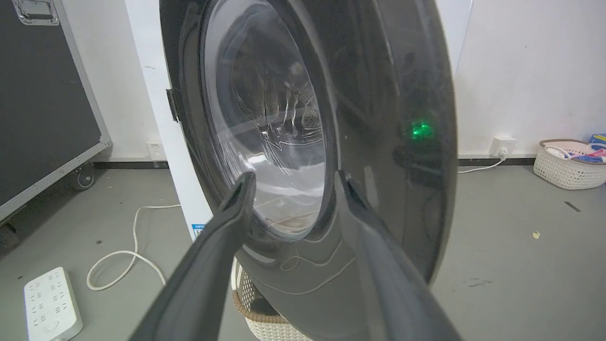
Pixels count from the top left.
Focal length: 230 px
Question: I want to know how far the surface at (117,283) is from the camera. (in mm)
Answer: 613 mm

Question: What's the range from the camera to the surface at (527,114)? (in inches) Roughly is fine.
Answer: 40 in

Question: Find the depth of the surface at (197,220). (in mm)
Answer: 604 mm

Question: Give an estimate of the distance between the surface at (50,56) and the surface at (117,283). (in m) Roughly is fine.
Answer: 0.84 m

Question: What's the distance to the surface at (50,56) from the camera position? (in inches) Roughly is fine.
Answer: 30 in

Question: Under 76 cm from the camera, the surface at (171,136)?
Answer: Yes

